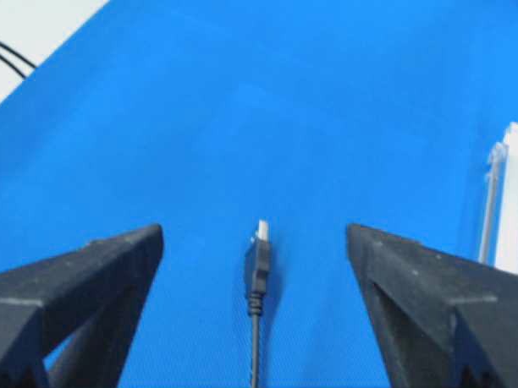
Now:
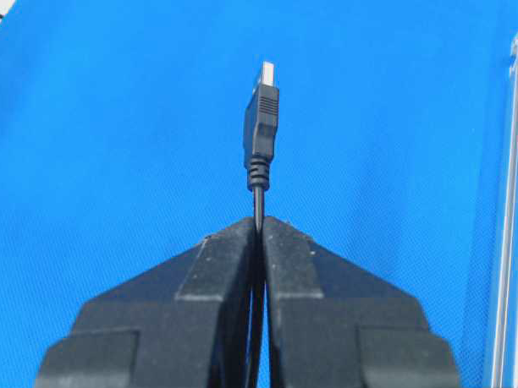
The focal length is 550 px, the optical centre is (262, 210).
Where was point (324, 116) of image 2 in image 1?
[316, 193]
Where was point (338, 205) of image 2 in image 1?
[322, 273]
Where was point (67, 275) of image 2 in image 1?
hidden
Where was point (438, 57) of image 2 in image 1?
[422, 157]
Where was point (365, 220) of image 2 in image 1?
[345, 290]
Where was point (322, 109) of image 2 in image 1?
[315, 186]
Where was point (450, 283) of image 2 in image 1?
hidden
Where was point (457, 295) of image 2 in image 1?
hidden
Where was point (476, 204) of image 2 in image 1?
hidden
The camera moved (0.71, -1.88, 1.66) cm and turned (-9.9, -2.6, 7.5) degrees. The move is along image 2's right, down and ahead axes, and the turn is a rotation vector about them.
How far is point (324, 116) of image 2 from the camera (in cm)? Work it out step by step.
In image 1: (316, 193)
Lens distortion: small
With the camera's turn undone = (316, 193) rotated by (9.9, 2.6, -7.5) degrees = (334, 87)
Shift in y = 87 - 116 = -29 px
Pixels from centre = 87 - 210 = -123 px
Depth = (focal length * move down - pixels from centre * move ahead) / shift = (550 * (-1.88) - (-123) * 1.66) / (-29) = (-1034 - (-204.18)) / (-29) = -829.82 / (-29) = 28.6 cm
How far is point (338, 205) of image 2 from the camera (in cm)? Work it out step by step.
In image 1: (322, 273)
Lens distortion: small
With the camera's turn undone = (322, 273) rotated by (9.9, 2.6, -7.5) degrees = (349, 168)
Shift in y = 168 - 205 = -37 px
Pixels from centre = 168 - 210 = -42 px
Depth = (focal length * move down - pixels from centre * move ahead) / shift = (550 * (-1.88) - (-42) * 1.66) / (-37) = (-1034 - (-69.72)) / (-37) = -964.28 / (-37) = 26.1 cm
